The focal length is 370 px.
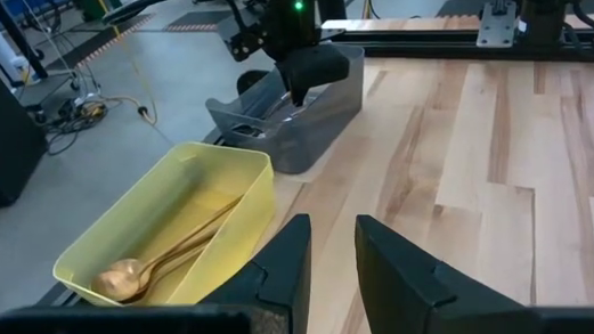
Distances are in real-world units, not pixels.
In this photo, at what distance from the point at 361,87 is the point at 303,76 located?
0.169 meters

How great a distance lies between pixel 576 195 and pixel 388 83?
0.980ft

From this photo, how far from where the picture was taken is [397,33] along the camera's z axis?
26.05 inches

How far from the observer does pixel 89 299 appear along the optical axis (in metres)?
0.299

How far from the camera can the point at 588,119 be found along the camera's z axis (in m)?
0.424

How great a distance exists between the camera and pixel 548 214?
33.5cm

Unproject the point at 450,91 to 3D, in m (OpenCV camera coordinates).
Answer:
(0.218, -0.107, 0.519)

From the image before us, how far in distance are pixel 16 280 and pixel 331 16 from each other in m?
1.887

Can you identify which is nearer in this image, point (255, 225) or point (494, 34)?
point (255, 225)

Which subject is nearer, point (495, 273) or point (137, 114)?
point (495, 273)

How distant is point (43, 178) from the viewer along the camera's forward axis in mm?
2137

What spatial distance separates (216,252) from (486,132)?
1.117 feet

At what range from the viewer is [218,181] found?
16.65 inches

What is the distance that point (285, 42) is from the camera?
401 millimetres

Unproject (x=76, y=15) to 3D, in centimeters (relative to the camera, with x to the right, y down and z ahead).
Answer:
(-258.5, -178.2, 430.8)

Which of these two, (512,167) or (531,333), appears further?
(512,167)

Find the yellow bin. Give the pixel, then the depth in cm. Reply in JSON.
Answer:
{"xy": [160, 203], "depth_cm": 40.5}

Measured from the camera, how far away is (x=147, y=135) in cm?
229.8
